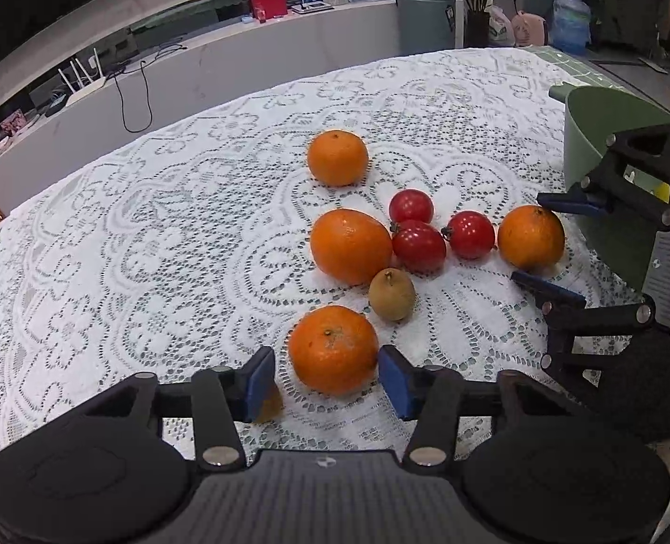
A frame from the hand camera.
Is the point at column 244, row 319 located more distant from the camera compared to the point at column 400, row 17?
no
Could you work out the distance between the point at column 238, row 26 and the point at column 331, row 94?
123.4 cm
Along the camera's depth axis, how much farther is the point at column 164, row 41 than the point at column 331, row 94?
84.5 cm
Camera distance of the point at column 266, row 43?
118.0 cm
